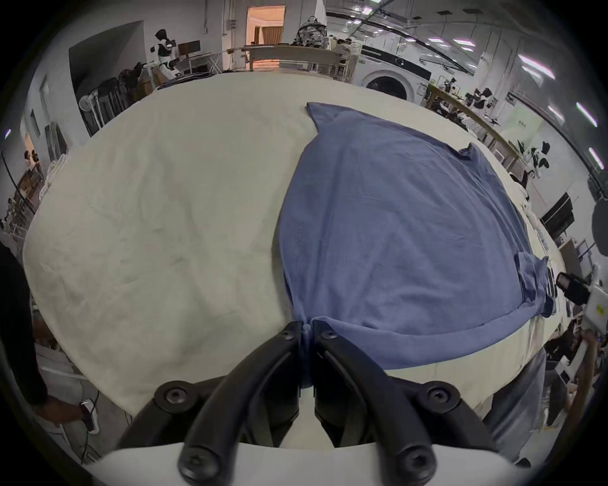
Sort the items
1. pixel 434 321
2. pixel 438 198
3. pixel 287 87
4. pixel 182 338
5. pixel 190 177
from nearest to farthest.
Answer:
pixel 182 338, pixel 434 321, pixel 190 177, pixel 438 198, pixel 287 87

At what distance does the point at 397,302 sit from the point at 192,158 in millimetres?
306

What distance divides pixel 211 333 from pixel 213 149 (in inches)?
9.11

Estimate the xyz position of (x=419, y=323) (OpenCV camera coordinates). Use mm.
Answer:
(120, 84, 151)

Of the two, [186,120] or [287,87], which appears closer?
[186,120]

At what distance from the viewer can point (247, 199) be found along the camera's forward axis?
18.0 cm

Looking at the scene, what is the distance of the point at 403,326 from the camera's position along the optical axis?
0.487 feet

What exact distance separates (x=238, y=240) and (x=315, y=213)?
81 mm

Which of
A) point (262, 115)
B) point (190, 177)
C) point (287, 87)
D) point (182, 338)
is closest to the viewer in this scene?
point (182, 338)

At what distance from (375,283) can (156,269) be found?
0.208 metres

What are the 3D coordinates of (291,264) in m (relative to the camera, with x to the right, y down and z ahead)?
(-0.011, 0.019, 0.157)

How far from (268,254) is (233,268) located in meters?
0.035

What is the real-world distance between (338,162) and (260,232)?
14.8 cm

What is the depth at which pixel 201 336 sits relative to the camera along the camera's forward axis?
4.82 inches

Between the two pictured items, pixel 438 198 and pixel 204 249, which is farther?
pixel 438 198

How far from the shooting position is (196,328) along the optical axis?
0.404ft

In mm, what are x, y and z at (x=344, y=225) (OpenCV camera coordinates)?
(41, -18, 181)

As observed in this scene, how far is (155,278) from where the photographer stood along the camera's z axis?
12.8 cm

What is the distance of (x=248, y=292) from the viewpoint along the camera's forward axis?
0.146m

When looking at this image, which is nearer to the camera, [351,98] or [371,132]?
[371,132]

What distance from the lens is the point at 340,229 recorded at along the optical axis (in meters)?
0.179

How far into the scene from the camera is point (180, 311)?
0.404 ft

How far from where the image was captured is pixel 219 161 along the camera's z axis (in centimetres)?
20.2
